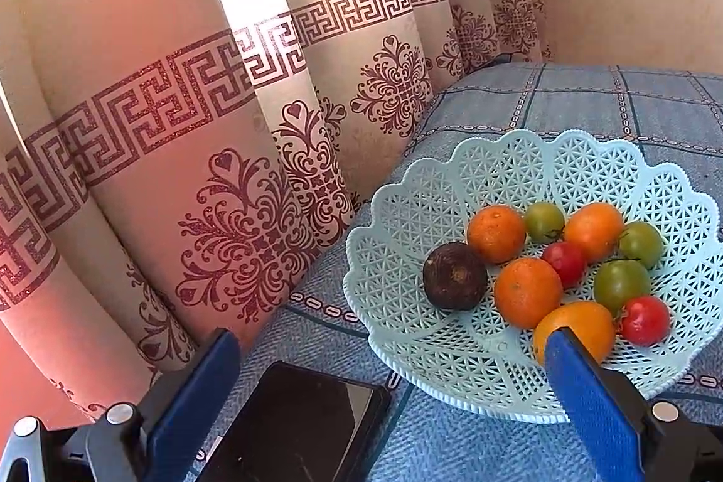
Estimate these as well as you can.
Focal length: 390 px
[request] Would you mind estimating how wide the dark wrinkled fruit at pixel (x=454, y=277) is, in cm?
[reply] 3.9 cm
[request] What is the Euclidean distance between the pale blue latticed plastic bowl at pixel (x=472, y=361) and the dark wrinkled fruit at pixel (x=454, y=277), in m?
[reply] 0.051 m
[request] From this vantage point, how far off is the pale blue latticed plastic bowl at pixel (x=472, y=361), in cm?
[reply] 19.2 cm
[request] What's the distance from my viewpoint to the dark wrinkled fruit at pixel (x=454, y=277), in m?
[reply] 0.220 m
